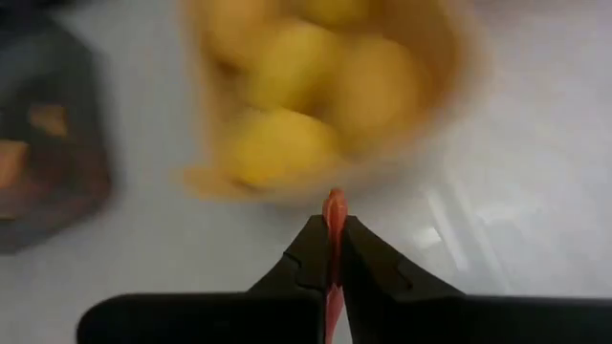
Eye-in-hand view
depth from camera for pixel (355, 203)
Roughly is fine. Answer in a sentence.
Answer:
It's 194 millimetres away.
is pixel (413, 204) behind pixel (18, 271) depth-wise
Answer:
no
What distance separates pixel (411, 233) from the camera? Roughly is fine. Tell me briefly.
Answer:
About 181 millimetres.
